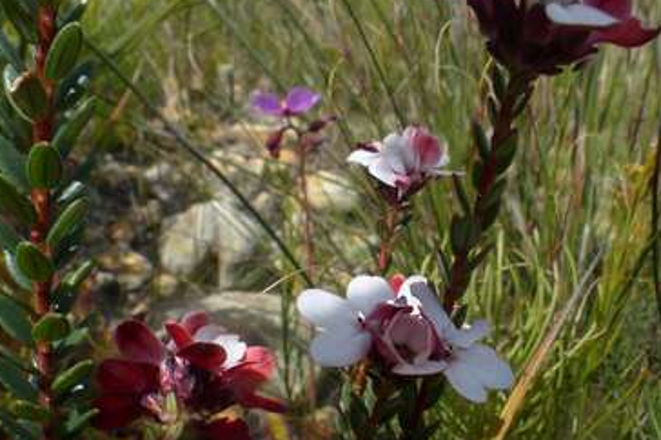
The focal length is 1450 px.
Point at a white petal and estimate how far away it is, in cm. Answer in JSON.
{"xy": [578, 15], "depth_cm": 28.9}
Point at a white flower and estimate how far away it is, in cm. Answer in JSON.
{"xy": [402, 335], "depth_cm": 32.4}
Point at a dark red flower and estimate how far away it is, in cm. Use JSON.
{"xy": [180, 373], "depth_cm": 33.2}
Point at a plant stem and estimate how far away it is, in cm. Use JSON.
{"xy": [40, 240], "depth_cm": 33.4}
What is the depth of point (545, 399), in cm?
47.9
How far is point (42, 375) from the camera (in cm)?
34.6
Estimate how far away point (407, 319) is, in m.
0.323
